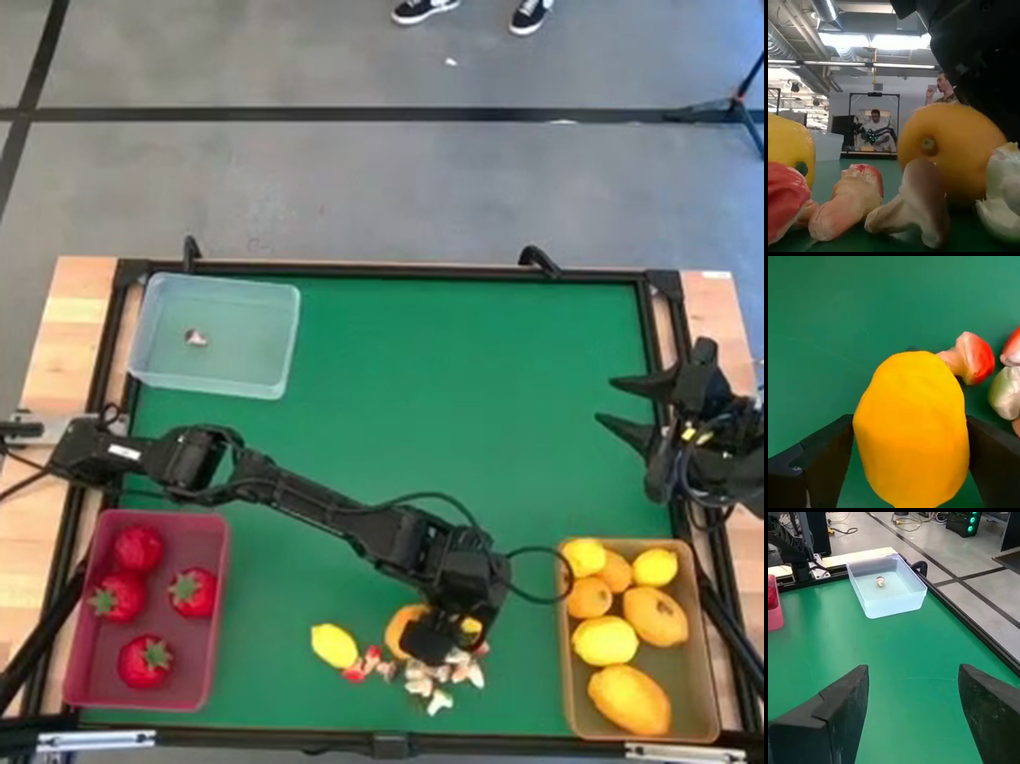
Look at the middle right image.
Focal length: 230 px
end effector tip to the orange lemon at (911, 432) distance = 2.8 cm.
